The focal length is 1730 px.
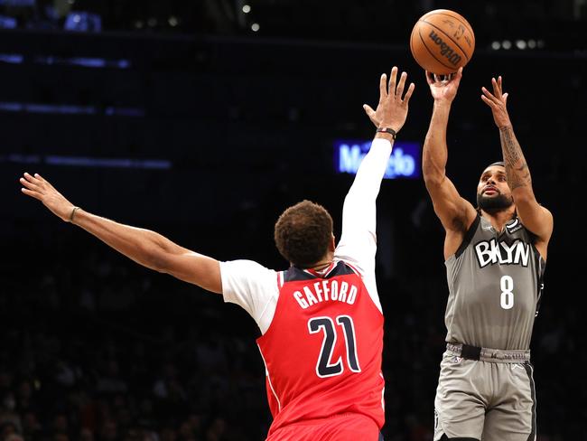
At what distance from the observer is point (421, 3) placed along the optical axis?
125ft

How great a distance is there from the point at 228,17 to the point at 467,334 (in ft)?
85.2

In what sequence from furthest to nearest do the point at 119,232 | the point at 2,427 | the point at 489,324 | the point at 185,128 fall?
the point at 185,128
the point at 2,427
the point at 489,324
the point at 119,232

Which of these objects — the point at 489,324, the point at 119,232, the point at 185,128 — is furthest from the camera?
the point at 185,128

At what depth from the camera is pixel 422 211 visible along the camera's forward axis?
35.6 meters

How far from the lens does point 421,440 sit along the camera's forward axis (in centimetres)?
2707

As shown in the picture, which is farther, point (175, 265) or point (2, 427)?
point (2, 427)

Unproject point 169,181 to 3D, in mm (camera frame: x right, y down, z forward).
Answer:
(-2473, -782, 34410)

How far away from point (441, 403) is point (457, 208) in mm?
1298

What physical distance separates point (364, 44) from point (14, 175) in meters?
7.44

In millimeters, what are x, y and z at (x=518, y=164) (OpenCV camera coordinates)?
(1467, -368, 11252)

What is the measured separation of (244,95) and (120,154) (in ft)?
8.84

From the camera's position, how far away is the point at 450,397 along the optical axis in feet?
36.8

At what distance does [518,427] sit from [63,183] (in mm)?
23324

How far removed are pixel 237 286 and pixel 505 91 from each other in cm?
2677

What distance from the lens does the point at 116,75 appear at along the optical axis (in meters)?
33.2

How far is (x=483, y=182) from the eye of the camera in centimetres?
1194

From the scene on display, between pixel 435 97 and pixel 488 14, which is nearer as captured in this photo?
pixel 435 97

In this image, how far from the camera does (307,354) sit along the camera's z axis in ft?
26.2

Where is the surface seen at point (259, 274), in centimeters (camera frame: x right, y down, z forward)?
(-16, 25, 819)

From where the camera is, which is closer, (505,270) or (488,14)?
(505,270)

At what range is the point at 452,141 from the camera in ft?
114

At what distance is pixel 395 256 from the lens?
3803 cm
